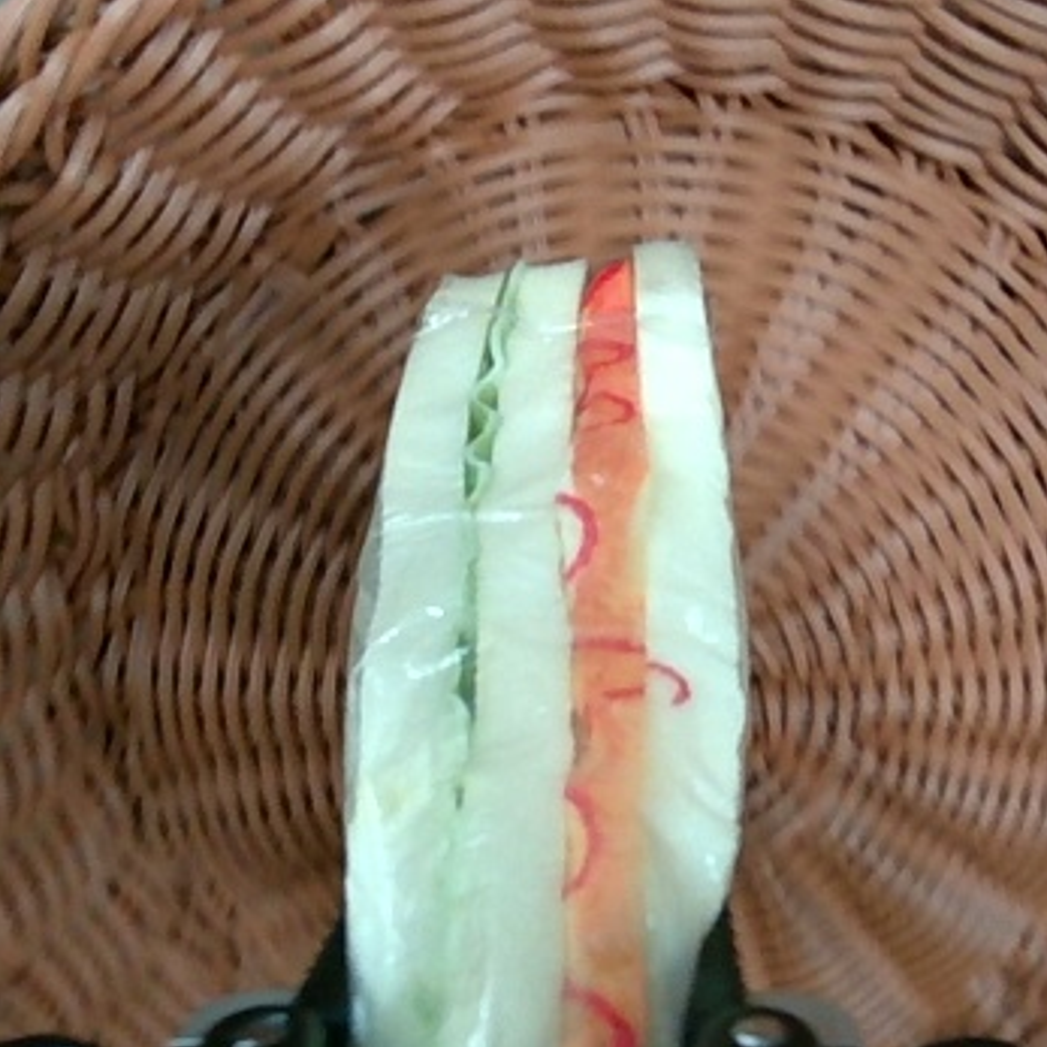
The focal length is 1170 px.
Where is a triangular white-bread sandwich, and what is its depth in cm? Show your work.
Location: (547, 680)
Endpoints: (348, 755), (737, 755)
Span in pixels = 737 - 348 = 389 px
True span ~ 4.6 cm
Depth = focal length * true span / span in pixels = 1170 * 4.6 / 389 = 13.8 cm
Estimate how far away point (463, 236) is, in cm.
21.4
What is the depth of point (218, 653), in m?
0.232
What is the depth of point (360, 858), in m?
0.132
